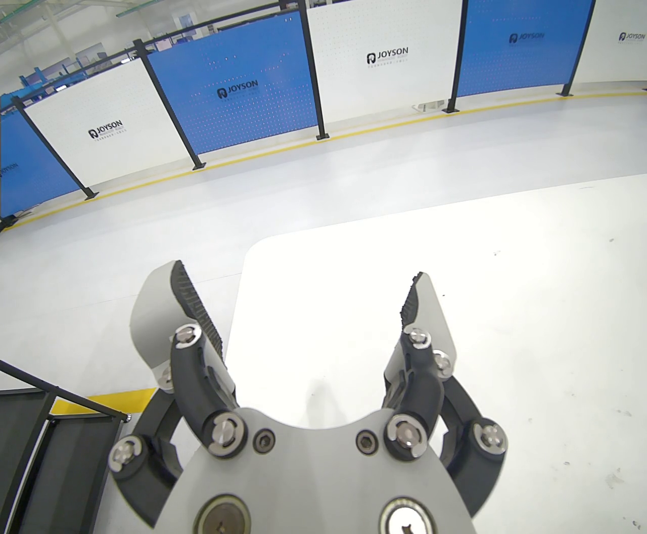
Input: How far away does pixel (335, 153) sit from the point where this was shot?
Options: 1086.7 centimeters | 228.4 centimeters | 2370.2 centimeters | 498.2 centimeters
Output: 228.4 centimeters
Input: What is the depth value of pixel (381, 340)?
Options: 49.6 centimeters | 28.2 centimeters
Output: 28.2 centimeters
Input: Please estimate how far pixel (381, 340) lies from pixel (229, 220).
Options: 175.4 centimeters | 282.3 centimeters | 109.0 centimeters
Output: 175.4 centimeters
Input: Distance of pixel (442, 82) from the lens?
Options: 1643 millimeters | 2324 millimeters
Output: 2324 millimeters
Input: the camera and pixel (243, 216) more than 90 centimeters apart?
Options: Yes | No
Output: Yes
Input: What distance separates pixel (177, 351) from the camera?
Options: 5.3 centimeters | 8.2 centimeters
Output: 8.2 centimeters
